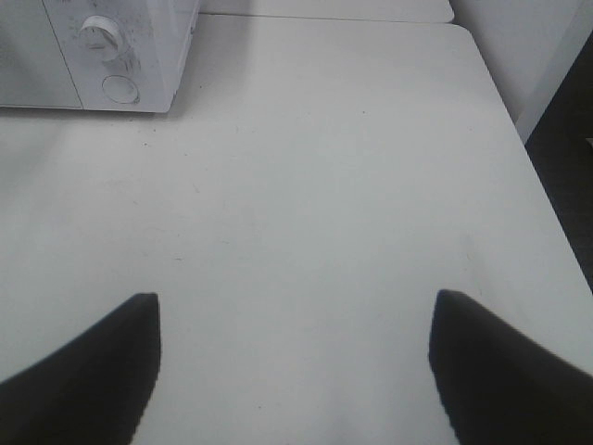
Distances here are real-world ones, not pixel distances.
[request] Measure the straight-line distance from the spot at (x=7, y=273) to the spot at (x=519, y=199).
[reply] around 0.477 metres
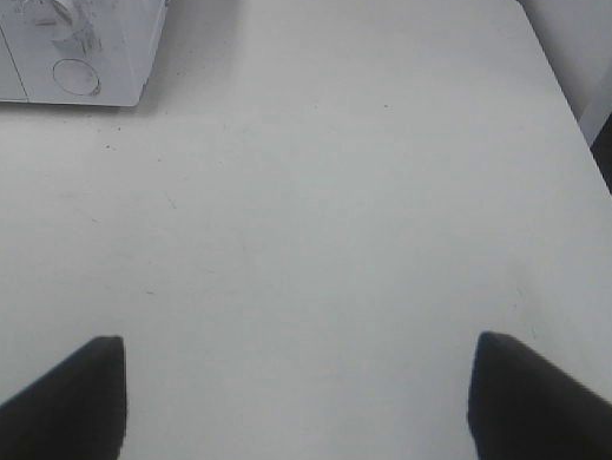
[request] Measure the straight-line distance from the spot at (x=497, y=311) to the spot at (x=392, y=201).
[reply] around 0.119 metres
